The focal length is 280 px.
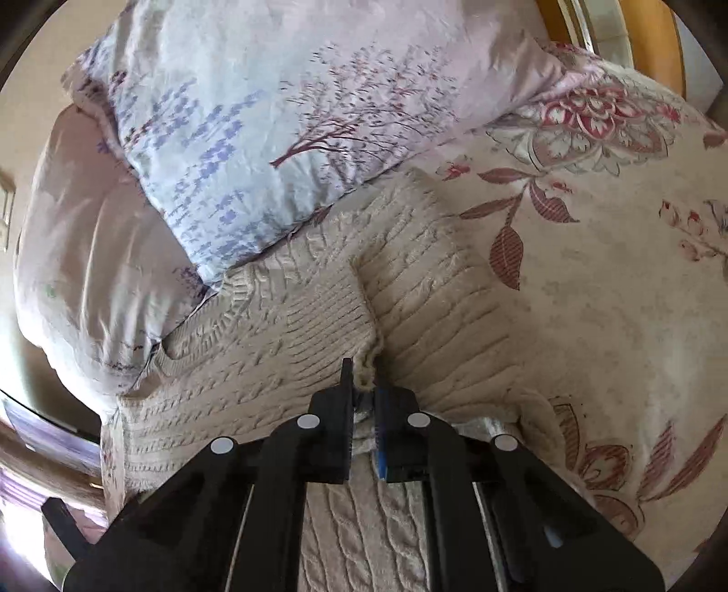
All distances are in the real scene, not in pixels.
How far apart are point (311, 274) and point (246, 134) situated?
113 millimetres

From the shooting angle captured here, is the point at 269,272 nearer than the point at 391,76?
No

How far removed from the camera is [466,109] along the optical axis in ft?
0.508

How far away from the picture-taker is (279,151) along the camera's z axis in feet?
0.563

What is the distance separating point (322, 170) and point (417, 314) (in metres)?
0.129

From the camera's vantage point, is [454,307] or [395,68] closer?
[454,307]

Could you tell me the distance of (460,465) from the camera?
0.058m

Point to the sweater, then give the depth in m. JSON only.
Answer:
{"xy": [296, 328], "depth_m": 0.165}

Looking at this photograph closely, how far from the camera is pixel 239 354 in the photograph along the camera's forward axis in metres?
0.188

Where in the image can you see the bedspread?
(614, 296)

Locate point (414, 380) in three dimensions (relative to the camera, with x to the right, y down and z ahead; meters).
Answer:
(0.020, 0.033, 0.106)

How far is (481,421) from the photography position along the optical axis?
85 millimetres

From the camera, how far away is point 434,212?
141 mm

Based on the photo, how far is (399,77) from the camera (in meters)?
0.139

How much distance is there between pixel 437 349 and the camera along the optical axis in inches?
4.19

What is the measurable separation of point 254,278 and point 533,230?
0.210m

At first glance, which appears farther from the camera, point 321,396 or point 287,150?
point 287,150

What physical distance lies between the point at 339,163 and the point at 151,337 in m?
0.318

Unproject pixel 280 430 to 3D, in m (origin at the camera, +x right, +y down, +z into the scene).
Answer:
(-0.024, 0.039, 0.073)
